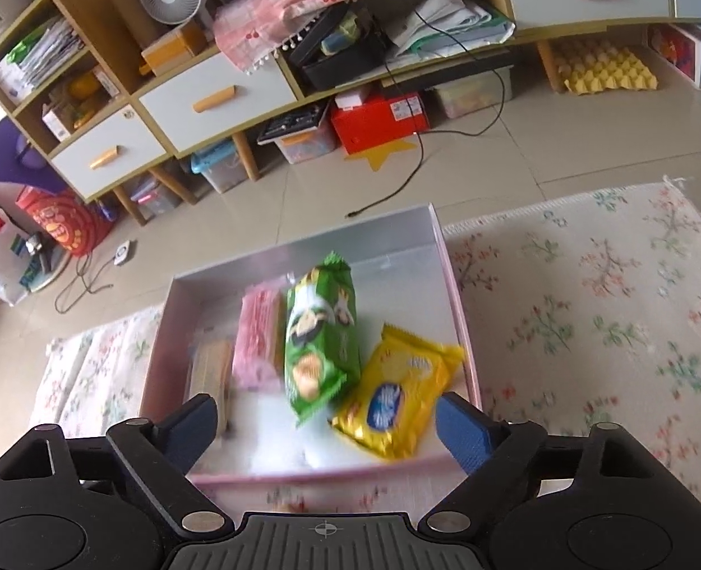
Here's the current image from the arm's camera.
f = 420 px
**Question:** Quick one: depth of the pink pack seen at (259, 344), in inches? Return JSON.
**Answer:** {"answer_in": 12.4}

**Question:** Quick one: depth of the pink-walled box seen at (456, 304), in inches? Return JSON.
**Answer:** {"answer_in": 10.5}

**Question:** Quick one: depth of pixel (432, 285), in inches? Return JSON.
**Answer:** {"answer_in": 13.0}

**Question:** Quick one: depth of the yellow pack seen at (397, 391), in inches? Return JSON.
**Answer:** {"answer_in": 10.3}

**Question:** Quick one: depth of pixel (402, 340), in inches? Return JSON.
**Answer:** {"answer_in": 11.1}

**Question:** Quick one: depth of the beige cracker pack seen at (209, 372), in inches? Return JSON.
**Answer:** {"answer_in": 12.9}

